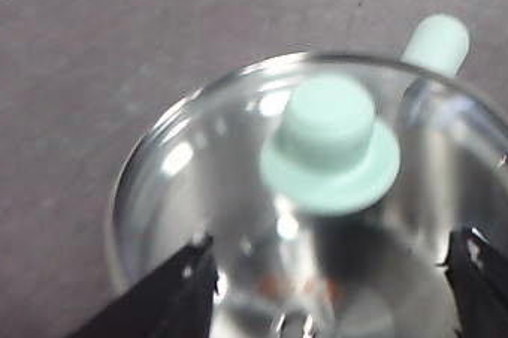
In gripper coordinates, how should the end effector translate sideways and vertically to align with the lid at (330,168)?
Move the gripper 0.1 cm left and 3.1 cm down.
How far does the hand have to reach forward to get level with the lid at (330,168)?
It's 8.6 cm.
